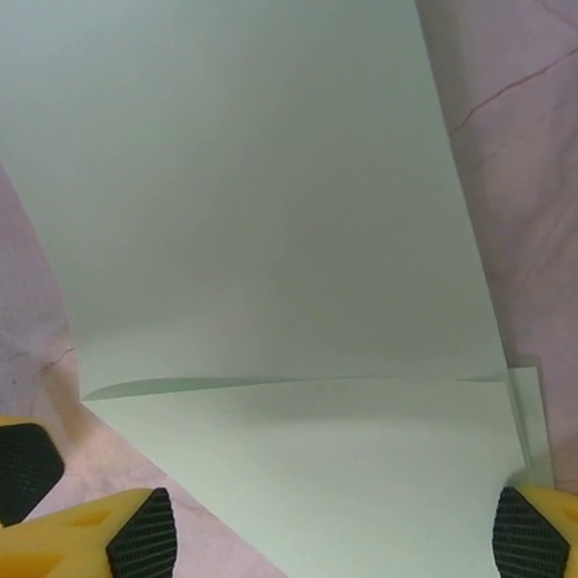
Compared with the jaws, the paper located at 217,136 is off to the left.
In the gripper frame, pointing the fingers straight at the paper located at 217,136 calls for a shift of 2.1 cm to the left and 5.6 cm up.
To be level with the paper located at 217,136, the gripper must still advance 3.1 cm.
